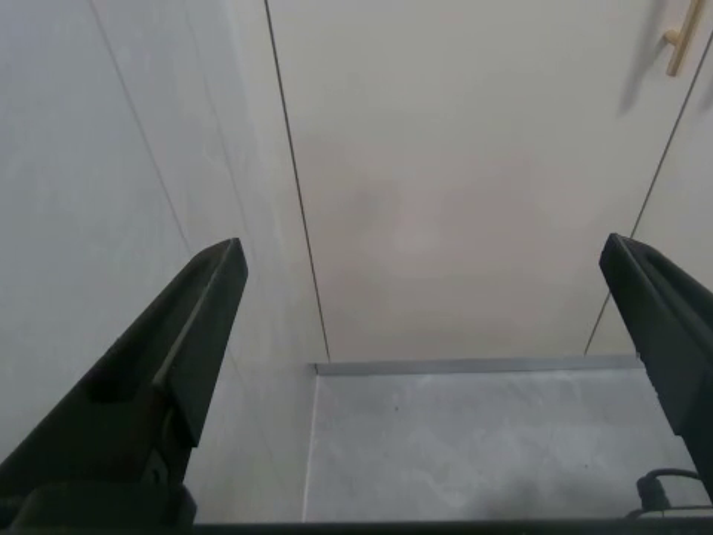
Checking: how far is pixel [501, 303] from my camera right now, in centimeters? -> Approximately 62.0 centimeters
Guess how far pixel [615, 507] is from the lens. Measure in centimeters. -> Approximately 67.6 centimeters
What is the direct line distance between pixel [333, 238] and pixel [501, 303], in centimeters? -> Approximately 23.6 centimeters
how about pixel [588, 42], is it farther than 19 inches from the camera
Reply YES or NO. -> NO
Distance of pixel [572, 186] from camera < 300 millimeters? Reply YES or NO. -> NO
